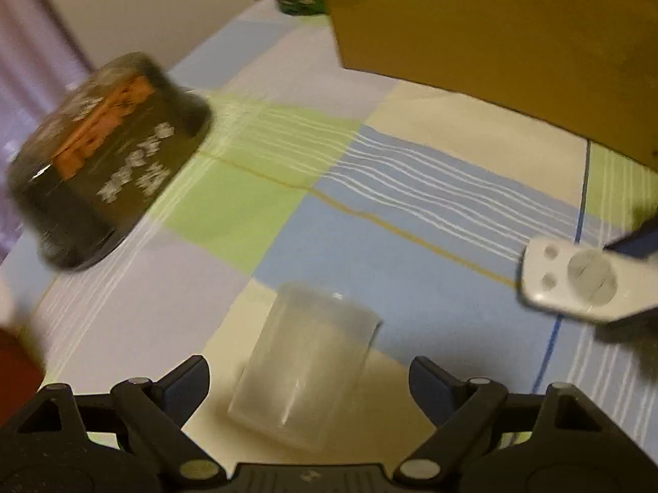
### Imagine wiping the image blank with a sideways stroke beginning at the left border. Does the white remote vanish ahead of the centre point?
no

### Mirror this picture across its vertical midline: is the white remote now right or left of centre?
left

